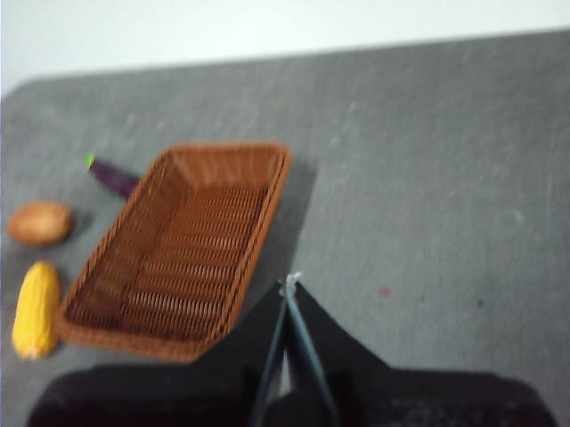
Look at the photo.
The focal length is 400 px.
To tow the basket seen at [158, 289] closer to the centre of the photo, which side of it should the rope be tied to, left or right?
Right.
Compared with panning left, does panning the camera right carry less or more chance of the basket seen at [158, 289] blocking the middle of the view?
Less.
